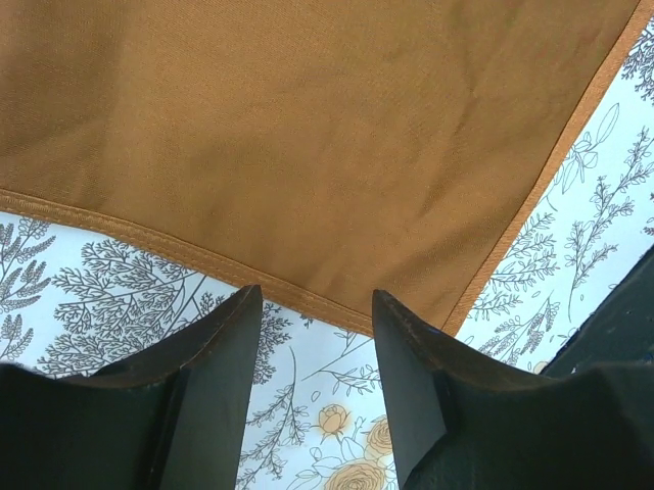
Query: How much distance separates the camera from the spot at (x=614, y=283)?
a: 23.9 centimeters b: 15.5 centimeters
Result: a: 23.9 centimeters
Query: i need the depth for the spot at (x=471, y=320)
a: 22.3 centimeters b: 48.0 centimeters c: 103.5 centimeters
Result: a: 22.3 centimeters
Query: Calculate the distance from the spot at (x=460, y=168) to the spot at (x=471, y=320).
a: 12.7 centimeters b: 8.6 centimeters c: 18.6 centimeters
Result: b: 8.6 centimeters
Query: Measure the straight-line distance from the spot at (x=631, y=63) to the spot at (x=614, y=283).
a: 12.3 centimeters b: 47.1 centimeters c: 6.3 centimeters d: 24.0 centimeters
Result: a: 12.3 centimeters
